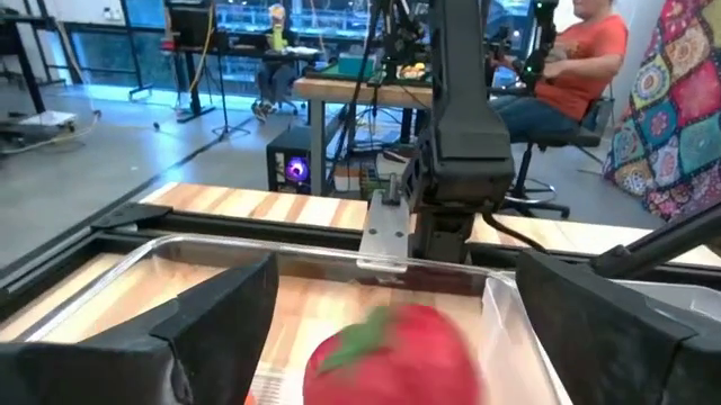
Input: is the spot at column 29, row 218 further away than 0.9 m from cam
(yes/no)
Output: Yes
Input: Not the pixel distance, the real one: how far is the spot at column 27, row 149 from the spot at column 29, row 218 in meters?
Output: 1.38 m
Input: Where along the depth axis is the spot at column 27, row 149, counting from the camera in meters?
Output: 2.96 m
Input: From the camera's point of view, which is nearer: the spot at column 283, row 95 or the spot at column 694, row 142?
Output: The spot at column 694, row 142
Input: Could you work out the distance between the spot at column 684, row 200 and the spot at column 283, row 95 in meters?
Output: 3.64 m
